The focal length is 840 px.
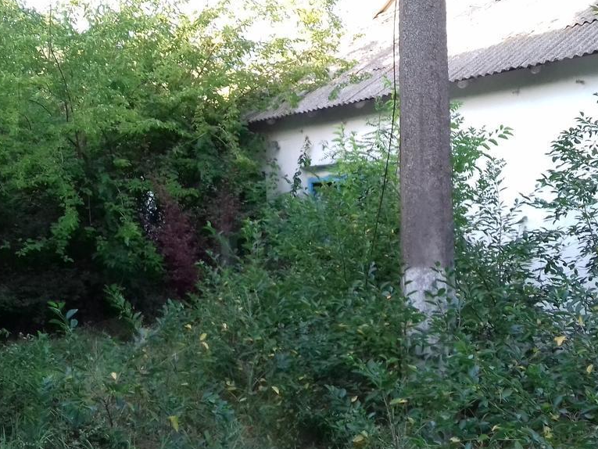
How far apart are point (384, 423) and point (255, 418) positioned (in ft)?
2.93

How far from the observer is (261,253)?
659 cm

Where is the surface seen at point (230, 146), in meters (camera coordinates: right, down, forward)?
(-0.90, -1.02, 11.15)

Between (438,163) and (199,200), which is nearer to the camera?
(438,163)

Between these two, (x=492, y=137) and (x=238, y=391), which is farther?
(x=492, y=137)

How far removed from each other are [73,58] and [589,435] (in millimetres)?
6732

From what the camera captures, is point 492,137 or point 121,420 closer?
point 121,420

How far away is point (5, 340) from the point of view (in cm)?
886

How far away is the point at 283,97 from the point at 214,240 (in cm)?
275

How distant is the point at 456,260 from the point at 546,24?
511 cm

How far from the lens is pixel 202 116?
35.9ft

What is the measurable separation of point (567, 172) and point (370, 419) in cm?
259

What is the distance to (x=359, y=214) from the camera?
247 inches

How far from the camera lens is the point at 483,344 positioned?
4698 mm

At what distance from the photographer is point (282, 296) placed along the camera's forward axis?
19.2 ft

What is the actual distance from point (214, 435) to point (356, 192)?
252cm

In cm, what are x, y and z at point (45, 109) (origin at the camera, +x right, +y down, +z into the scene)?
(-267, -121, 901)

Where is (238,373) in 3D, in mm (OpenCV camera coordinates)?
(-404, 1004, 5685)

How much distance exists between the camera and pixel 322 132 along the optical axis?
11.7 m

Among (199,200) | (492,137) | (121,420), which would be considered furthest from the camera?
(199,200)

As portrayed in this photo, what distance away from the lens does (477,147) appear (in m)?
6.95

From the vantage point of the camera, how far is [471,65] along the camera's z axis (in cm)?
942

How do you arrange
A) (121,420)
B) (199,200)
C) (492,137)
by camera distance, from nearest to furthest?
(121,420)
(492,137)
(199,200)
